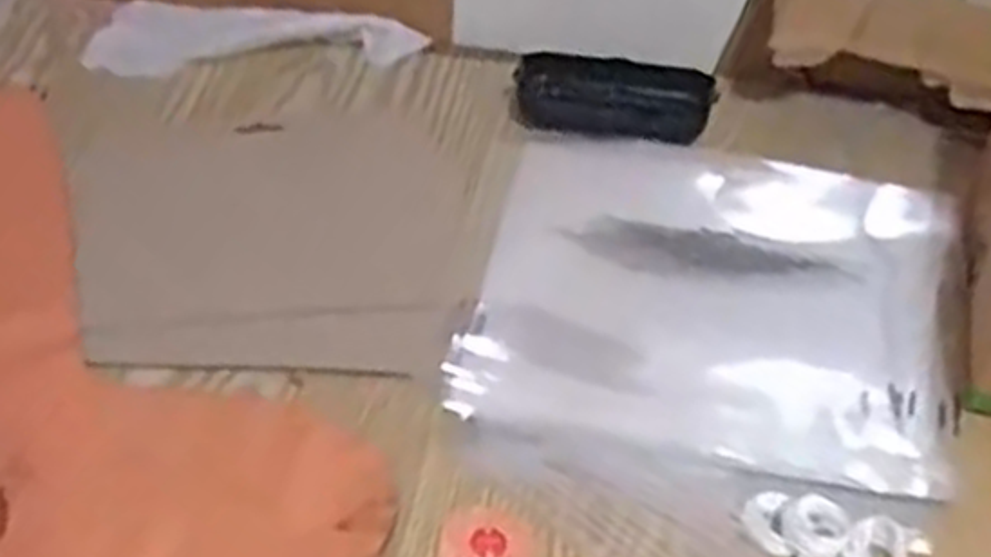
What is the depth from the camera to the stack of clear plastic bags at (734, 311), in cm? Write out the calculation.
Opposite edges: (442, 364), (962, 364)
Actual size across the view ≈ 24.9 cm
Apparent size = 962 − 442 = 520 px
Focal length ≈ 1240 px
Distance = focal length × actual size ÷ apparent size = 1240 × 24.9 ÷ 520 = 59.4 cm
